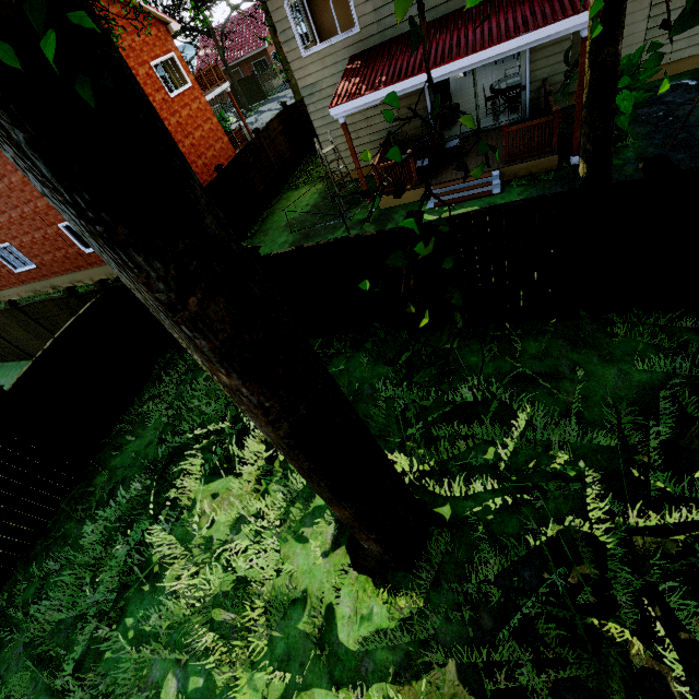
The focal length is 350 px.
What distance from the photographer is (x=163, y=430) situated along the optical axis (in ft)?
26.5

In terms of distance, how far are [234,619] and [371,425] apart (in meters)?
3.39

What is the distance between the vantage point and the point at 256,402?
2.52 meters

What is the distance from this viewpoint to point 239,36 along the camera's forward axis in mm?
39656

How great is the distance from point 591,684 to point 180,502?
614 centimetres

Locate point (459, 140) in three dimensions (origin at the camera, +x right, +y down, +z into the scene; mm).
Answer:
(3251, -6195, 10352)

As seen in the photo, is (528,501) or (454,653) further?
(528,501)

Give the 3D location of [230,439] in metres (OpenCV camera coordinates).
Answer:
(-2.37, 1.80, 6.98)

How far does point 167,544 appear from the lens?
6086 millimetres

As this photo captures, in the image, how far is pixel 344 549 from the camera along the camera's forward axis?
501 centimetres

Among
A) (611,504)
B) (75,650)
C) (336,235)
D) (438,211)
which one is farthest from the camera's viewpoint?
(336,235)

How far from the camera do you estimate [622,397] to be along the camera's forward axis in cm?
503

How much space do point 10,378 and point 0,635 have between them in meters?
10.5

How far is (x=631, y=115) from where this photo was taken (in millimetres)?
8125

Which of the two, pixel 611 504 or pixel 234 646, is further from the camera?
pixel 234 646

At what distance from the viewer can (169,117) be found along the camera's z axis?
16.6 metres

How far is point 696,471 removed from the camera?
4.20 meters

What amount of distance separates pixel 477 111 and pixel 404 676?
45.8 ft

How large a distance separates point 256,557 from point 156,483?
3.05 m

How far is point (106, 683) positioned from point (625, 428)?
26.4ft

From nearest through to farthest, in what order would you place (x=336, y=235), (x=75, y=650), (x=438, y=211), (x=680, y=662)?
(x=680, y=662), (x=75, y=650), (x=438, y=211), (x=336, y=235)

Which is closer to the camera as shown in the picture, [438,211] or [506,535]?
[506,535]

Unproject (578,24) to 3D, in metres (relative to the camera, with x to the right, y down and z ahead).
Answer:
(4.70, -6.67, 7.18)
